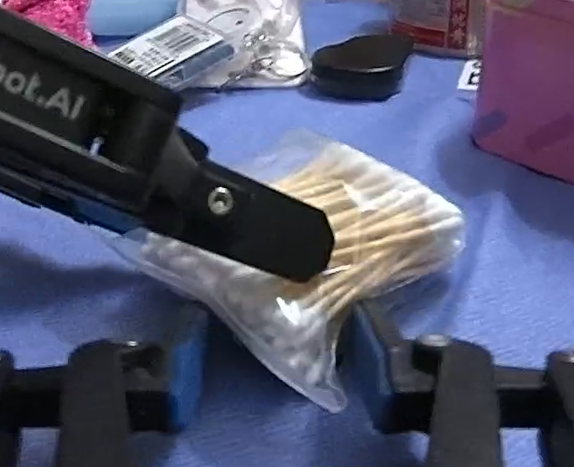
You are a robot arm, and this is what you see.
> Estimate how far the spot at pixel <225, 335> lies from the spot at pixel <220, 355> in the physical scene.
Around 1.1 centimetres, point to point.
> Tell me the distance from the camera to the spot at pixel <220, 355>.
It's 15.4 centimetres away.
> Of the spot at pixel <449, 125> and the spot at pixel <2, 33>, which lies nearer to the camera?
The spot at pixel <2, 33> is nearer.
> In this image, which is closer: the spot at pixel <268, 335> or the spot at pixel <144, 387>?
The spot at pixel <144, 387> is nearer the lens.
